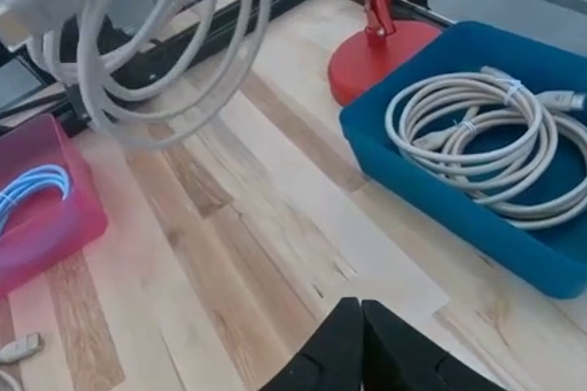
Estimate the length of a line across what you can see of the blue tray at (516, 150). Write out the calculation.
Real span: about 19.6 cm
Endpoints: (459, 236), (580, 56)
Span in the image = sqrt((580 - 459)^2 + (236 - 56)^2) = 217 px
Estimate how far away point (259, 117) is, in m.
0.546
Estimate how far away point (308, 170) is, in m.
0.471
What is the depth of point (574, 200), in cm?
34.7
